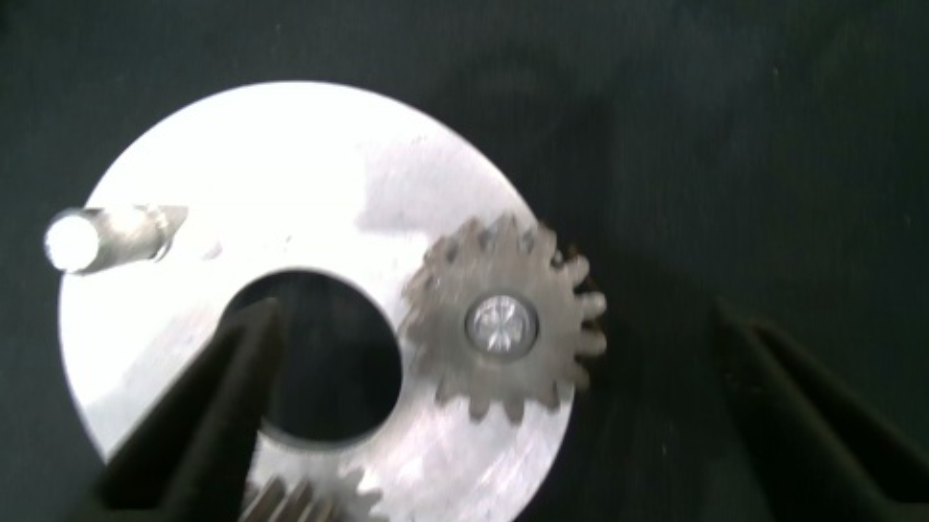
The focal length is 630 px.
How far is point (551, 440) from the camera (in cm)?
16.1
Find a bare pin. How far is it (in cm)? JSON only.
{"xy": [102, 235], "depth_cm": 13.3}
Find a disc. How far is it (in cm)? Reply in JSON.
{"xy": [160, 355], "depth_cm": 16.7}
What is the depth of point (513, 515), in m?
0.168
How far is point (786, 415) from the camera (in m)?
0.097
